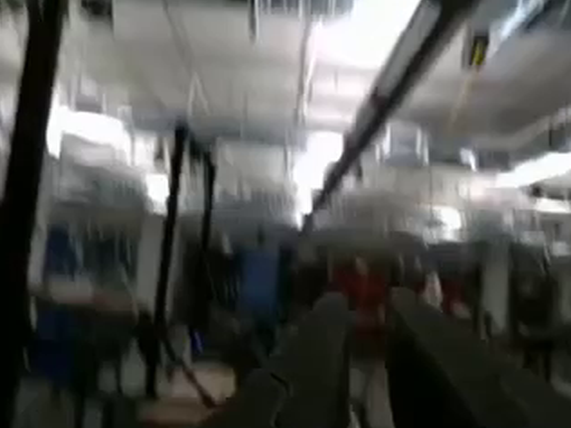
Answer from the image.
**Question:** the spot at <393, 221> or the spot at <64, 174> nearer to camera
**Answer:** the spot at <64, 174>

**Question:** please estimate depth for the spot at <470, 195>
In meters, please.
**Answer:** 5.09 m

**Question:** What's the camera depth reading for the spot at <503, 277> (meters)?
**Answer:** 4.99 m

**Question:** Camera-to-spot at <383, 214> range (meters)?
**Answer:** 4.97 m

